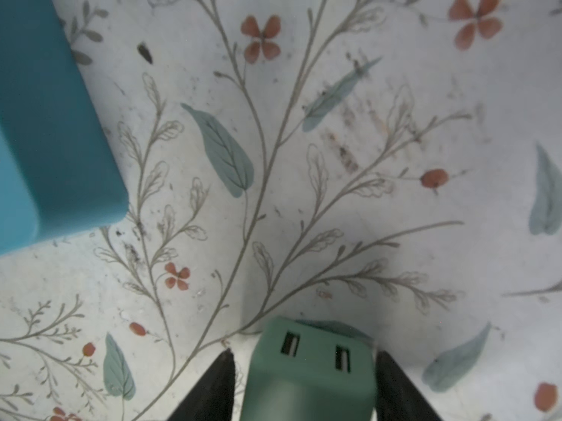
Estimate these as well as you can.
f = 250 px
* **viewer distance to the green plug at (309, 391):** 75 millimetres
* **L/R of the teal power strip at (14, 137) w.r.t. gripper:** Left
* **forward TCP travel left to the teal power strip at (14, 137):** 9 millimetres
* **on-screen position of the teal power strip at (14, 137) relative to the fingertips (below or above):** Above
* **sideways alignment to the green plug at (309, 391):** 2 millimetres right
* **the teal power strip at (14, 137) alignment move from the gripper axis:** 76 millimetres left / 76 millimetres up
